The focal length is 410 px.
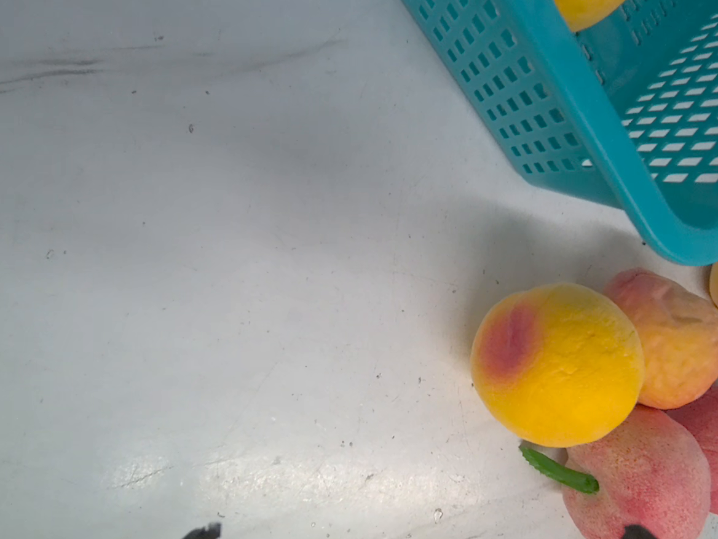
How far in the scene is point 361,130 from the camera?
214 millimetres

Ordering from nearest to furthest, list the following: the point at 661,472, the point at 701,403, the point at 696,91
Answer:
the point at 661,472 → the point at 696,91 → the point at 701,403

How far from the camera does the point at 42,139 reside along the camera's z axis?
0.614 feet

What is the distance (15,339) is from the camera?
0.19 meters

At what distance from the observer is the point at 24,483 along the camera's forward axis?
0.617 feet

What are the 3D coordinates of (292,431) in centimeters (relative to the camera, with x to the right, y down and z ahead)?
(-3.2, 7.8, 21.1)

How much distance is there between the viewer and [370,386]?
21.9 centimetres

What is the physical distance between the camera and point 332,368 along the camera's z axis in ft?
0.70

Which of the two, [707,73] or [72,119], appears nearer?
[72,119]

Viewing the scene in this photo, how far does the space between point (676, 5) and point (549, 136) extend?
0.584 feet

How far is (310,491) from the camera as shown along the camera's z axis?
0.21 m

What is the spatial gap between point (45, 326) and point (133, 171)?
7.1cm

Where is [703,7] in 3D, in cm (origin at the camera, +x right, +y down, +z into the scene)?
(22.1, -15.7, 25.6)

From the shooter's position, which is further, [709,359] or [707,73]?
[707,73]

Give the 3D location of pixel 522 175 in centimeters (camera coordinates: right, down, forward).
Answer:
(9.1, -4.8, 22.4)

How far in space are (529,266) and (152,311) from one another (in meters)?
0.20

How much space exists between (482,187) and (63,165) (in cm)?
19.3

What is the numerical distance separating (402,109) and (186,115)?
10.0 centimetres

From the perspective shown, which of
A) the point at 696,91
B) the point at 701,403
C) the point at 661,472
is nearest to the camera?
the point at 661,472

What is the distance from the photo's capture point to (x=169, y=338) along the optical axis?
0.20 m

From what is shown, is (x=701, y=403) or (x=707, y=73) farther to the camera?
(x=701, y=403)

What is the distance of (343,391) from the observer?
21.6 centimetres
